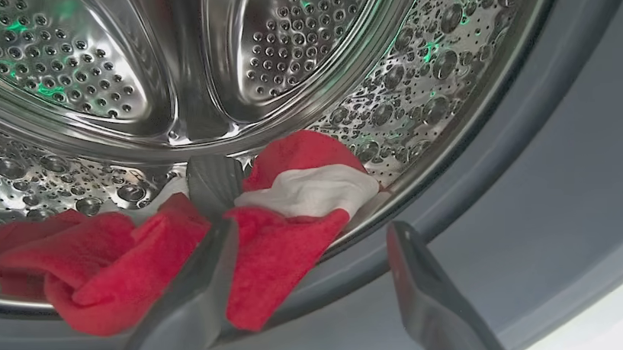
From the camera, how far is the spot at pixel (367, 288), in m?
roughly 0.151 m
In terms of distance to the camera, which is greater: the spot at pixel (458, 341) or the spot at pixel (322, 331)?
the spot at pixel (322, 331)
How far does the camera sit from the spot at pixel (306, 329), in m?
roughly 0.149 m
